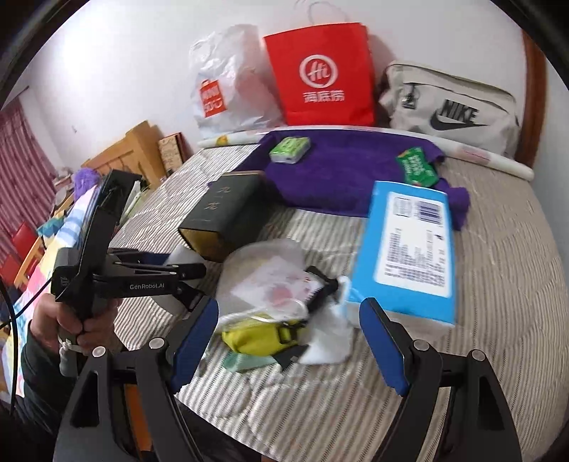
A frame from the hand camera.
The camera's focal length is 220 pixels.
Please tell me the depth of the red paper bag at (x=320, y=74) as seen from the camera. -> about 0.385 m
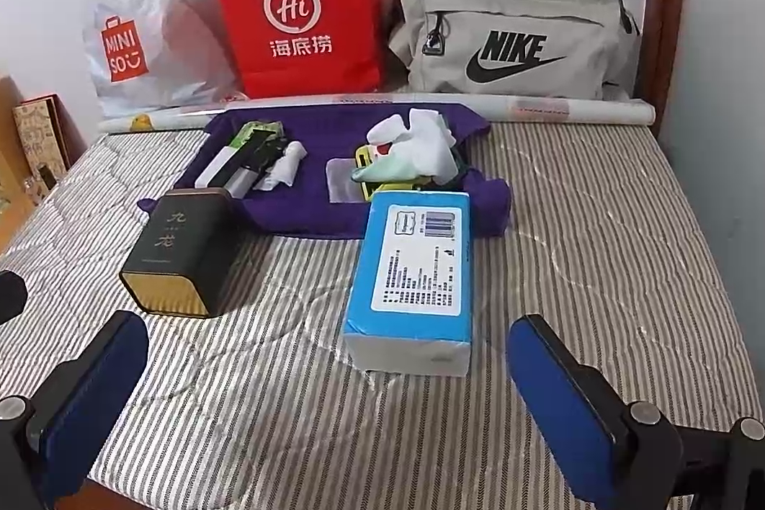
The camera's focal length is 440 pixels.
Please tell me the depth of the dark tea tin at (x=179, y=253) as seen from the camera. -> about 0.377 m
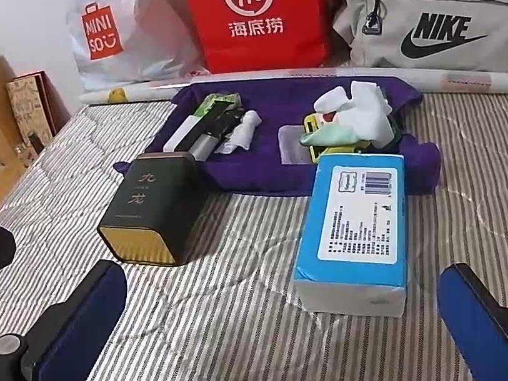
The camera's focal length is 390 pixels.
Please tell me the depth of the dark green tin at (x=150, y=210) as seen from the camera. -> about 0.371 m
